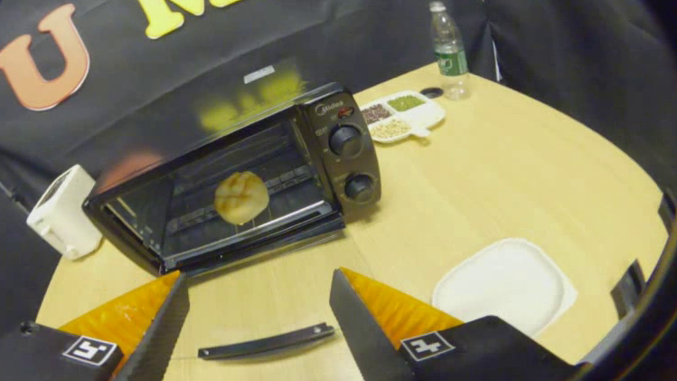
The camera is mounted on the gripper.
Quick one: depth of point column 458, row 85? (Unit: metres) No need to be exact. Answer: 0.50
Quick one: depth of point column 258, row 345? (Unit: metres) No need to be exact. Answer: 0.23
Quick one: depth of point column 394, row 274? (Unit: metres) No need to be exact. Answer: 0.31
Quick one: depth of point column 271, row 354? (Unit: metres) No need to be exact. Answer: 0.24
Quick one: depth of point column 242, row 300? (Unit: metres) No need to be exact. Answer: 0.32
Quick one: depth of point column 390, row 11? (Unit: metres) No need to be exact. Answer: 0.70
